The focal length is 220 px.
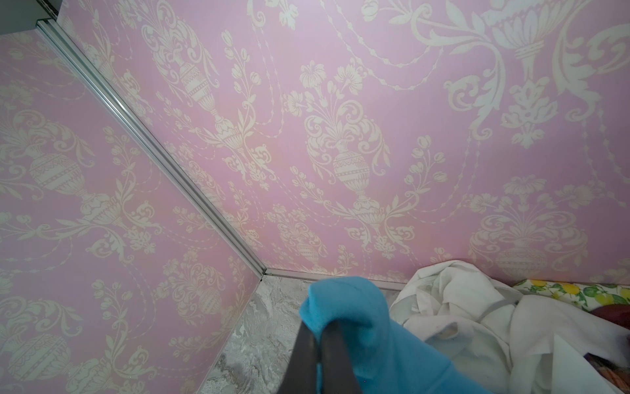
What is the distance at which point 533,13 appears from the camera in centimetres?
24.4

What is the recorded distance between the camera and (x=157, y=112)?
61.5 centimetres

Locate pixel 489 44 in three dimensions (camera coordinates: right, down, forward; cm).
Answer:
(21.4, -17.1, 27.3)

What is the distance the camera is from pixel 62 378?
0.51m

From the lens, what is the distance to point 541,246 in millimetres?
418

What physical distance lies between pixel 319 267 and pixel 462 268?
46.3 cm

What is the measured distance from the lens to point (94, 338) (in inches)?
22.14

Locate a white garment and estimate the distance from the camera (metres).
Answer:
[460, 307], 0.431 metres

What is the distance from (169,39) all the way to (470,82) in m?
0.56

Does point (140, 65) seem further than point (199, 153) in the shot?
No

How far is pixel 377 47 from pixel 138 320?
2.870ft

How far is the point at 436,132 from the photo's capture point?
36.2 cm

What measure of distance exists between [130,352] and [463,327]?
2.731ft

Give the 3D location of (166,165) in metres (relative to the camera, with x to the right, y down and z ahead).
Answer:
(-0.492, -0.080, 0.721)

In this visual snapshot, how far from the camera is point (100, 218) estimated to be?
59.3 centimetres

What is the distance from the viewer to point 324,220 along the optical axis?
2.049 feet

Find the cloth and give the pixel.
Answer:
[354, 307]

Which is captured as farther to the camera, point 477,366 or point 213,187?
point 213,187
